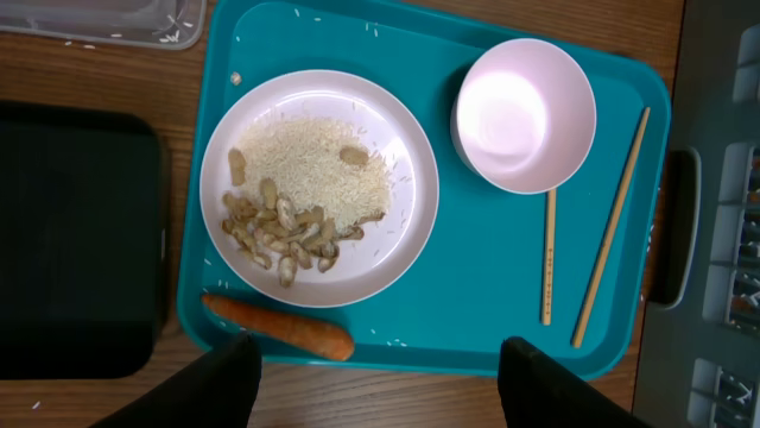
Operator: width of the round plate at x=315, y=93? Roughly is fine.
Robot: 7 inches
